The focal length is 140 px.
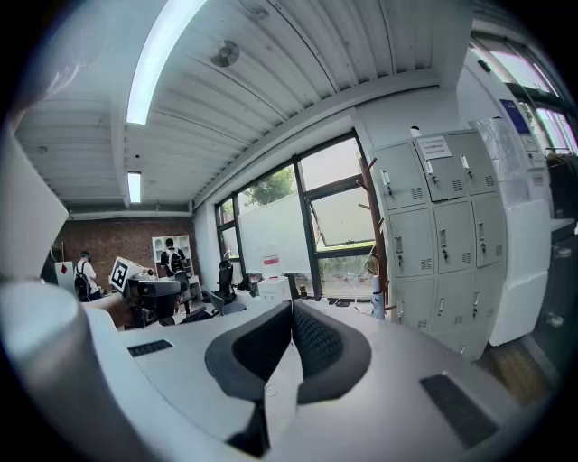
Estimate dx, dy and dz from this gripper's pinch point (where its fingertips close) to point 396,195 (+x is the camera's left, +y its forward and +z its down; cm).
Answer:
(-70.5, 65.3, -30.3)

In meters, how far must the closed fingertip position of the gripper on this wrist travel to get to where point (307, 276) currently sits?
2.098

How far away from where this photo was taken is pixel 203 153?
75.98 inches

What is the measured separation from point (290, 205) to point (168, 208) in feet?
12.374

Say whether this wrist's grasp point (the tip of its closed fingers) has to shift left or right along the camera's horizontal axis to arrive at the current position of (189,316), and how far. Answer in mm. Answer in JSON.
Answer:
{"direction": "left", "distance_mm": 1129}

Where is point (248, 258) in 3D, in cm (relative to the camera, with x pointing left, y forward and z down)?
(90.4, 286.8, 55.5)

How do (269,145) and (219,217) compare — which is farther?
(219,217)

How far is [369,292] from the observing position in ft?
5.316

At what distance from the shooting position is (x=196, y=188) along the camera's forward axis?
9.931 feet

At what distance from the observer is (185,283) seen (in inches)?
10.31

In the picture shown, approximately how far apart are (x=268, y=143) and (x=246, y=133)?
39.0cm

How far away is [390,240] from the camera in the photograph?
31.29 inches

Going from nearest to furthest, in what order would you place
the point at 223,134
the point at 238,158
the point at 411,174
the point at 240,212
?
the point at 411,174 → the point at 223,134 → the point at 238,158 → the point at 240,212

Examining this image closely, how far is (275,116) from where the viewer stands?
1.547 m

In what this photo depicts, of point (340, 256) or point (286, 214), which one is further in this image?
point (286, 214)

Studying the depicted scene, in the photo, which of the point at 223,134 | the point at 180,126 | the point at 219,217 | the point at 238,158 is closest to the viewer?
the point at 180,126

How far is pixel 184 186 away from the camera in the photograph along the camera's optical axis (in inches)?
108.06

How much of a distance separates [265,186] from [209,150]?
119.7cm

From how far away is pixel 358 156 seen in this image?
1588 millimetres

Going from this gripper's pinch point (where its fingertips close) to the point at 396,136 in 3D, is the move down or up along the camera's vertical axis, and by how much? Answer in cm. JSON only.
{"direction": "up", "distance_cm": 104.6}

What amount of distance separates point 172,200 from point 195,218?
0.898 metres

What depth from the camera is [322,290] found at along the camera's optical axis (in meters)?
2.015

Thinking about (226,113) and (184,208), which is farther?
(184,208)

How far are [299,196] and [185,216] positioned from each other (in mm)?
3851

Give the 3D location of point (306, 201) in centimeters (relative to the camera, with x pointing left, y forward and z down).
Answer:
(-23.5, 196.7, -45.9)

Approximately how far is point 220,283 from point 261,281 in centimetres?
116.4

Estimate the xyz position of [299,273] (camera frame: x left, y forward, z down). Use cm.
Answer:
(-14.3, 217.0, 66.7)
